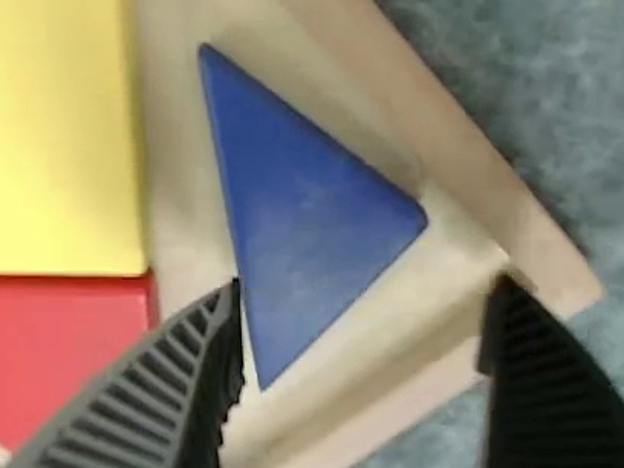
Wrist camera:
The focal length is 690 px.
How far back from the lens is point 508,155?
The depth is 9.5 cm.
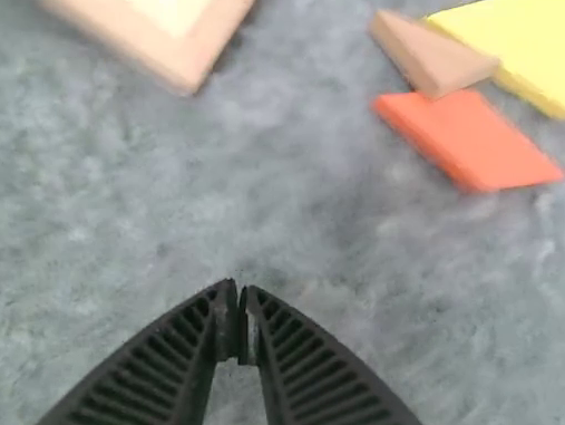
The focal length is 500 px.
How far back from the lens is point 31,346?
The depth is 12.7 cm.
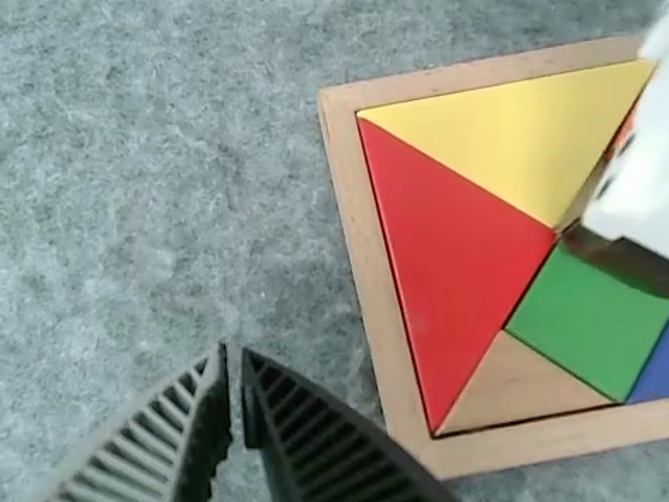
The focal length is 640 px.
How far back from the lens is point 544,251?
The depth is 17.6 cm.
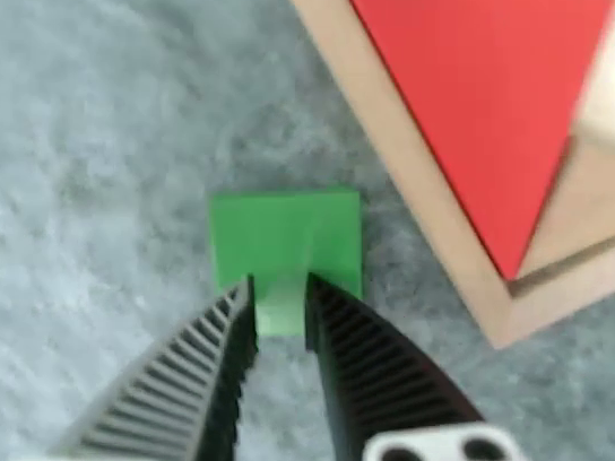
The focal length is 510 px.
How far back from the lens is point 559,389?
The depth is 13.0 cm.
